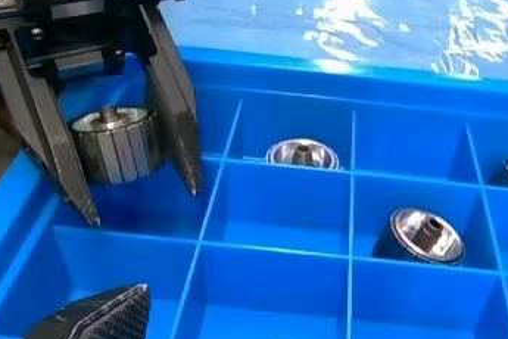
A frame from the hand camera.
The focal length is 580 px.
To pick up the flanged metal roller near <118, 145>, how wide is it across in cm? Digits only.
3.0
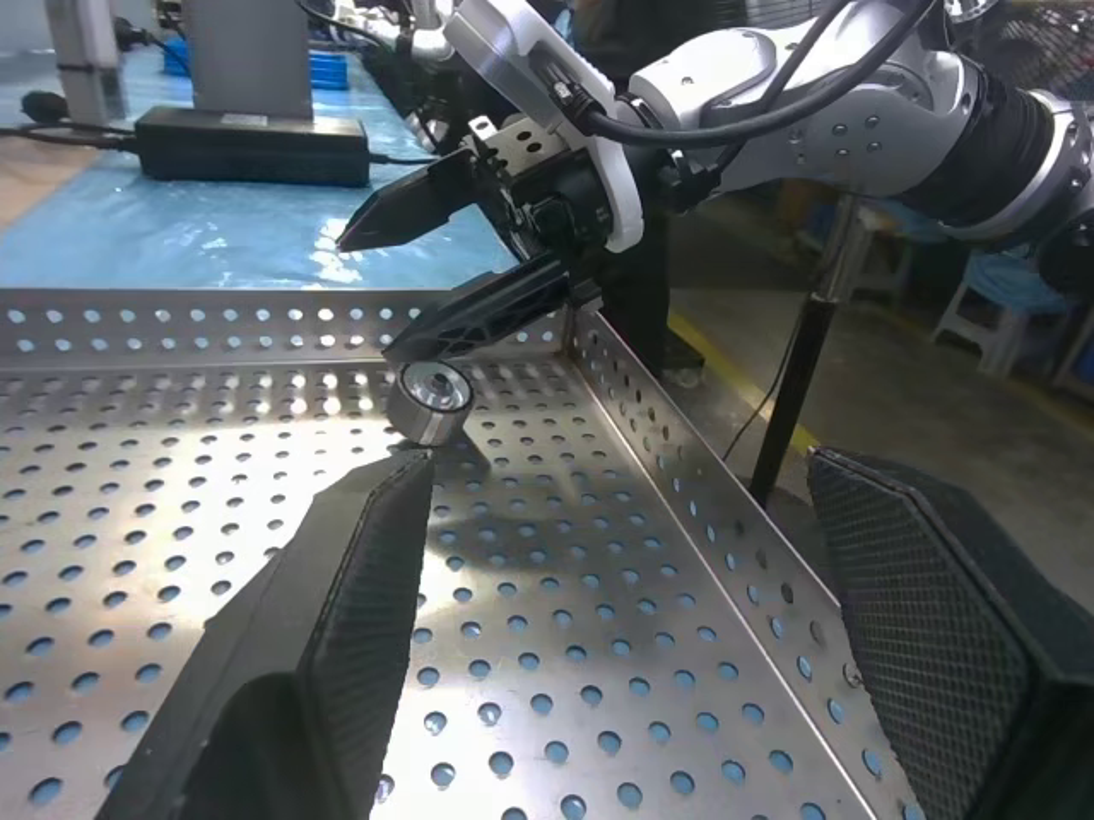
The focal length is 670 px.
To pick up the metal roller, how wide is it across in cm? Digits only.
3.1
